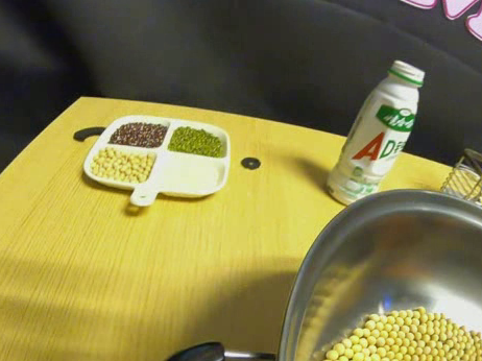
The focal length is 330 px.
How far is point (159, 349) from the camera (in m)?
0.218
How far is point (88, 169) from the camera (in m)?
0.324
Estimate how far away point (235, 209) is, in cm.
35.0
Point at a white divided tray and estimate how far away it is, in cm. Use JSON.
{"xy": [186, 174], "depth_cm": 34.8}
